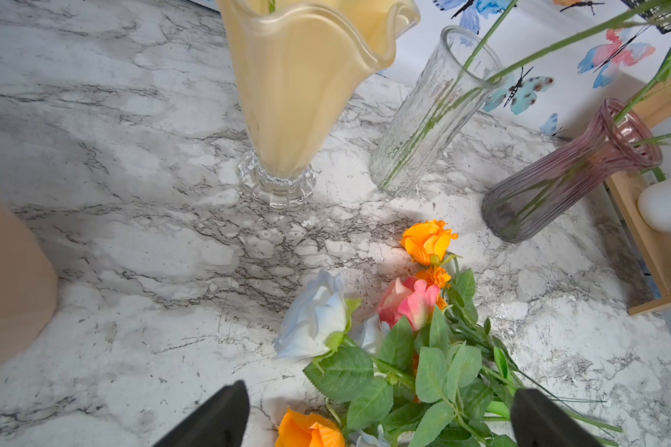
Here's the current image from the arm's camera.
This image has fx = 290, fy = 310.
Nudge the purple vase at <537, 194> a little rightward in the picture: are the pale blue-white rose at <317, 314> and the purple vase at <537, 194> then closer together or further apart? further apart
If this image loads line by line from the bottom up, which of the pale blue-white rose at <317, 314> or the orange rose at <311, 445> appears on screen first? the orange rose
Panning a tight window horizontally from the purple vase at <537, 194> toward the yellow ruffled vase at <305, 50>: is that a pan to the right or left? left
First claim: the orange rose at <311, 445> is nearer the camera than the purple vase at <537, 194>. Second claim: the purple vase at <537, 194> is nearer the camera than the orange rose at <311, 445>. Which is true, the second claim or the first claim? the first claim
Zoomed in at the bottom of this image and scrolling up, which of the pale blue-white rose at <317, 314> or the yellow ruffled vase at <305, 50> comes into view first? the pale blue-white rose
